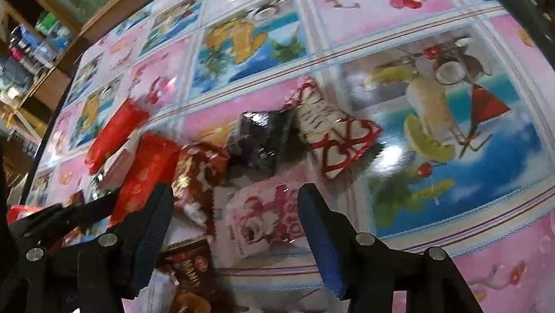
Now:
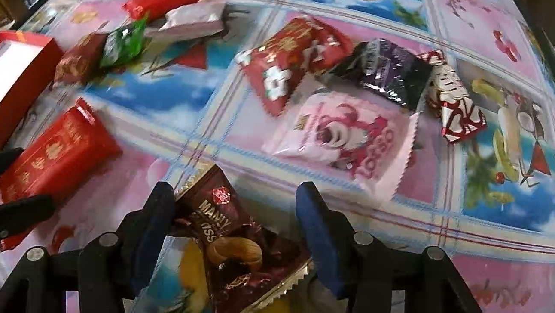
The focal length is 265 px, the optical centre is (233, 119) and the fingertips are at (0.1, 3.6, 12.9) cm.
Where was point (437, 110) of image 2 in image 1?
[313, 153]
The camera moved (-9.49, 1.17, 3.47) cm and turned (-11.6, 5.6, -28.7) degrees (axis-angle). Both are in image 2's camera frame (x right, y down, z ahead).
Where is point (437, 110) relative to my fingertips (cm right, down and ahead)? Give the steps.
In image 1: (313, 153)
Lens distortion: too large to triangulate
Depth: about 12.4 cm
Right of the camera: about 12.3 cm
Down from the camera: about -0.6 cm
Offset = (right, down, depth) - fingertips = (12.3, -0.6, 12.4) - (0.1, 3.6, 12.9) = (12.2, -4.2, -0.5) cm
Between the fingers? no
